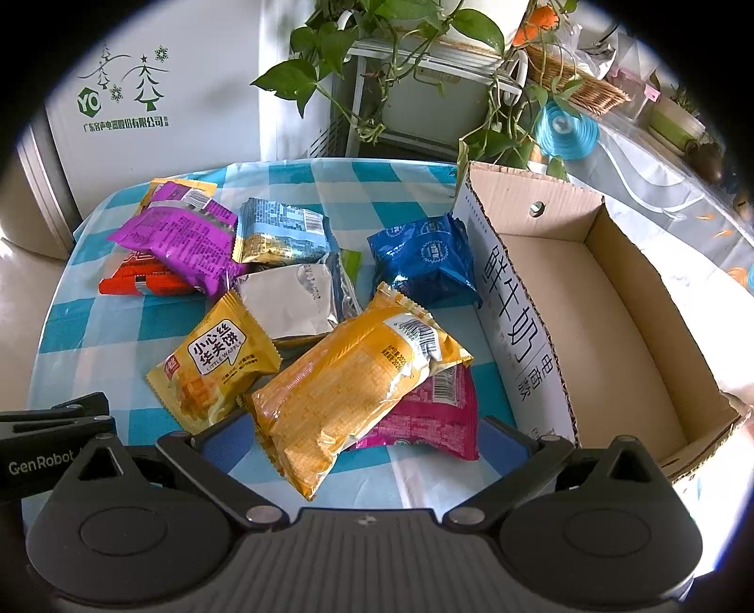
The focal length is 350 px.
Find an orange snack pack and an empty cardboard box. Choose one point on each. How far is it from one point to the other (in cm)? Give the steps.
Orange snack pack: at (351, 389), depth ≈ 16.9 cm
Empty cardboard box: at (608, 302), depth ≈ 30.2 cm
Difference across the image ≈ 26.4 cm
Depth difference = 30.2 - 16.9 = 13.3 cm
Total distance = √(difference across the image² + depth difference²) = √(26.4² + 13.3²) = 29.6 cm
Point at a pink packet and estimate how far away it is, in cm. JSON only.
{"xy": [427, 418], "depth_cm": 20.6}
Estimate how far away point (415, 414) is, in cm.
20.6
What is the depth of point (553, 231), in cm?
34.1
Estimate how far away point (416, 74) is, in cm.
33.3
